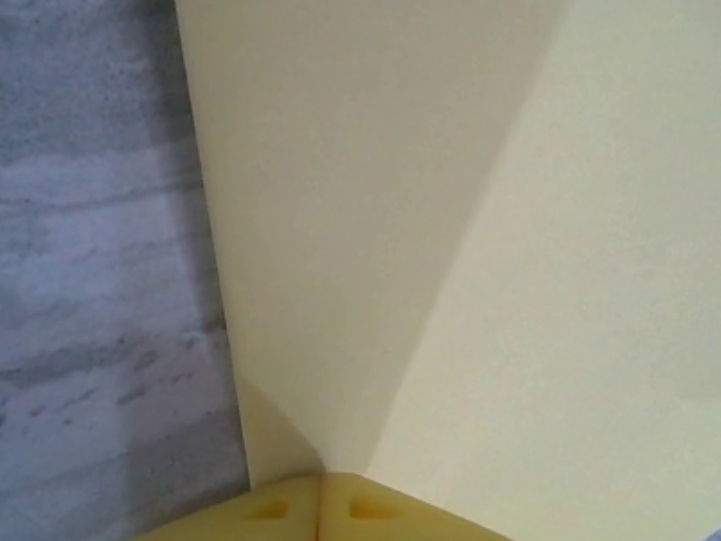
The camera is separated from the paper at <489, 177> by 9.3cm.
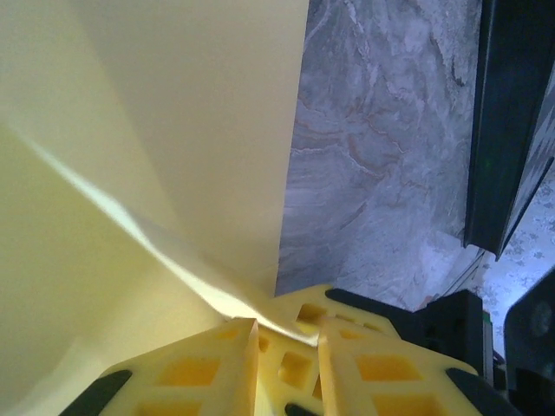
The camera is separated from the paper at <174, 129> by 8.8cm.
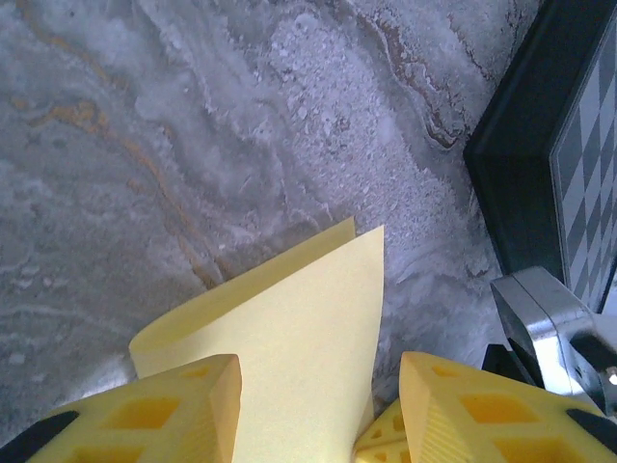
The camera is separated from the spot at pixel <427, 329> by 22.2cm.
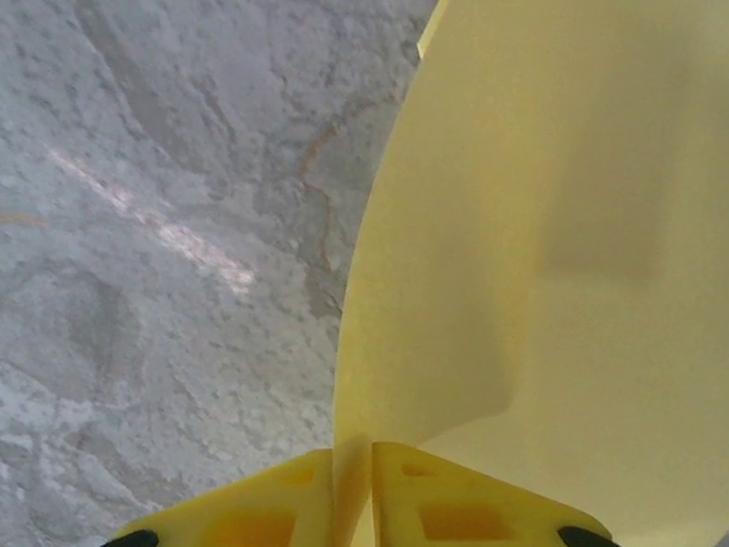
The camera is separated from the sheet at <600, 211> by 9.3cm.
